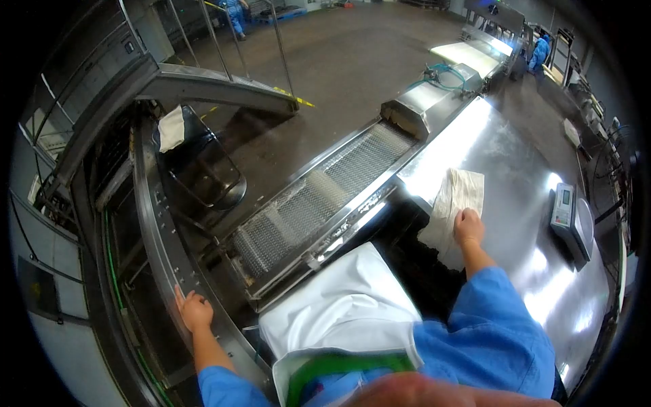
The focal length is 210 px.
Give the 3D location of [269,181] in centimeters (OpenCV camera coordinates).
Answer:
(-41.3, -16.9, 150.2)

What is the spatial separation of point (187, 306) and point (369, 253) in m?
0.57

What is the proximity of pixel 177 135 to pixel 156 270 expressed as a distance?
2.840 feet

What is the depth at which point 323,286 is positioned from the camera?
2.115ft

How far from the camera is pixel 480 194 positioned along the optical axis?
500mm

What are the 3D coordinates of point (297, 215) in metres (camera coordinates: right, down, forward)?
(-0.078, 0.031, 0.577)

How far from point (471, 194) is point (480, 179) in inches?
2.69

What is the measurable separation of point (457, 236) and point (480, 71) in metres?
1.09

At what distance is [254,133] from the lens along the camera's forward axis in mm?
1744

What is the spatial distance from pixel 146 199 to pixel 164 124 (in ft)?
2.01

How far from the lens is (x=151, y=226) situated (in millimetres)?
528

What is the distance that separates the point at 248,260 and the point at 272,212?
0.16 metres

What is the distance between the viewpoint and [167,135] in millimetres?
909

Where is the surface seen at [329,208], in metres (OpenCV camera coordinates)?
(0.012, 0.013, 0.564)

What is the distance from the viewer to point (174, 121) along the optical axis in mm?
930

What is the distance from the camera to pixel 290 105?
1.66 meters

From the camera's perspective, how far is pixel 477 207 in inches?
19.51

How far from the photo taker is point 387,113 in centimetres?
66.9
